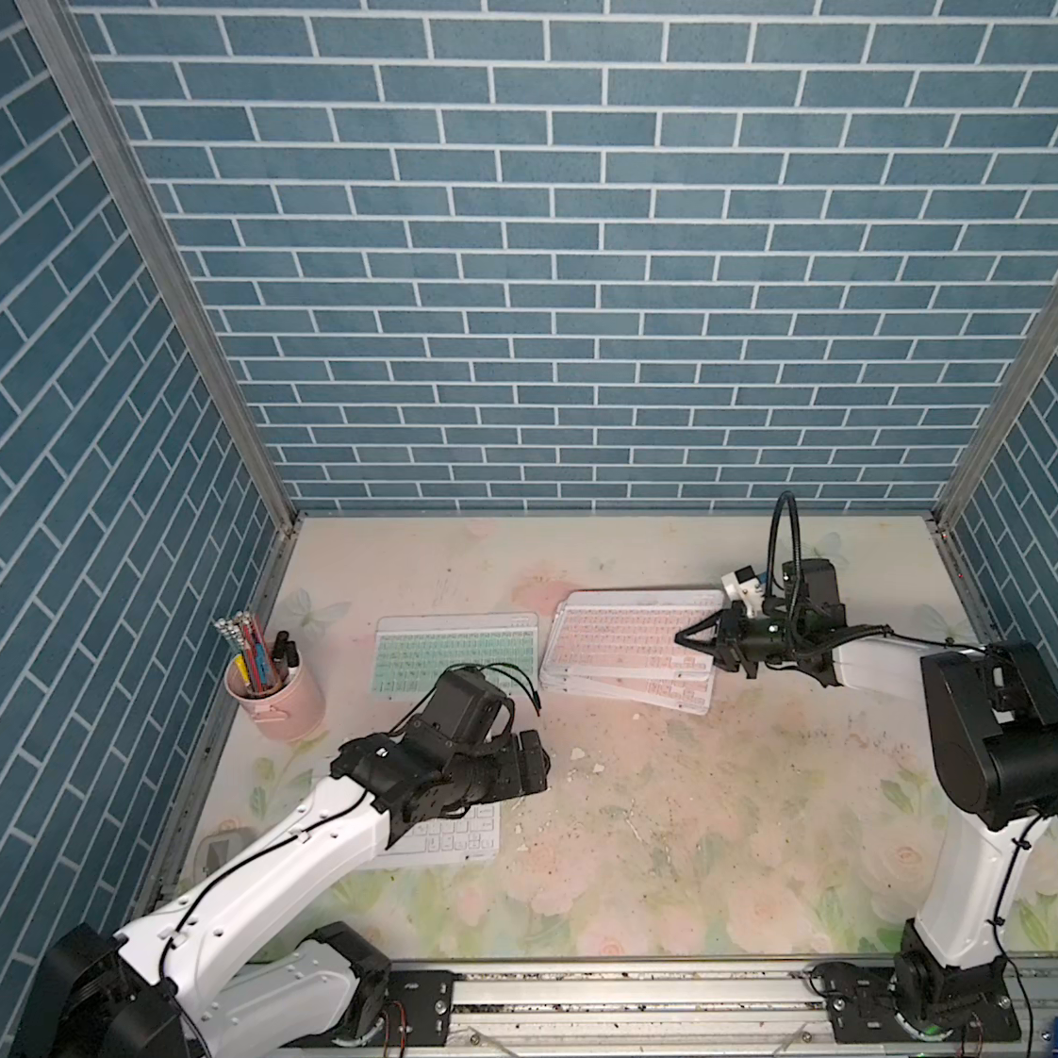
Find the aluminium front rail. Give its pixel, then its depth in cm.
(762, 1010), 76.6 cm
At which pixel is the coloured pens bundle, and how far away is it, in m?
(263, 666), 0.886 m
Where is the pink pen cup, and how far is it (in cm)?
(295, 711), 90.7 cm
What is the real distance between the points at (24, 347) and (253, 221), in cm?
31.9
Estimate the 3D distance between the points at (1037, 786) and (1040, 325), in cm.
74.6
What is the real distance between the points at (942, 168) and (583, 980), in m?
1.043
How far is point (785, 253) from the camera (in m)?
0.914
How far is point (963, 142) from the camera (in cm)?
81.5
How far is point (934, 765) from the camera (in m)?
0.582
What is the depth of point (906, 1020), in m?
0.729
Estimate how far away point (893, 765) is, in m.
0.943
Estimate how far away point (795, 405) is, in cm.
109.7
